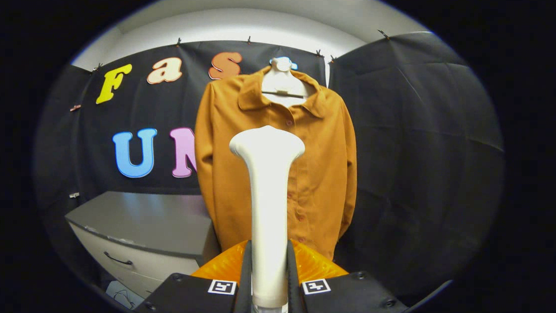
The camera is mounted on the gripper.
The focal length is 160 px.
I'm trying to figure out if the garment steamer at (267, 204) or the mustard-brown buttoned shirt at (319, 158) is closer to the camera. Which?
the garment steamer
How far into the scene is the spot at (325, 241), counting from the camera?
43.4 centimeters
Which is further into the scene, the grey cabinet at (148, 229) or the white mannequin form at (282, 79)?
the white mannequin form
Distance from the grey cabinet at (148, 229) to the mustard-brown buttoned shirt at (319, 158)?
48.6 centimeters
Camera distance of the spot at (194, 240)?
24.9 centimeters
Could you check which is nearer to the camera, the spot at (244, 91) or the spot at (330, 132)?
the spot at (244, 91)
